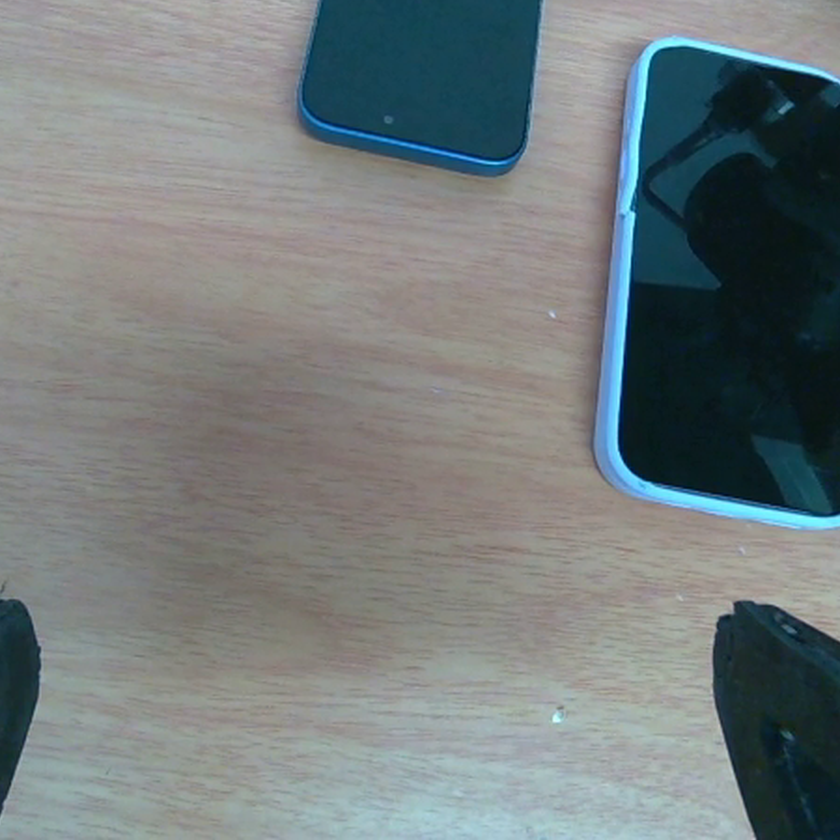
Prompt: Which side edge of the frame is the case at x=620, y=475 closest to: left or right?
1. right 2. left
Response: 1.

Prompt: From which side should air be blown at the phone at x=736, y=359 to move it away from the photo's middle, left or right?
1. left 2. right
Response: 1.

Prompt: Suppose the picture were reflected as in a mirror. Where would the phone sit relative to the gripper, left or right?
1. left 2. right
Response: 1.

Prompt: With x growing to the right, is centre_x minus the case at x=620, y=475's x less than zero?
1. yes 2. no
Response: 1.

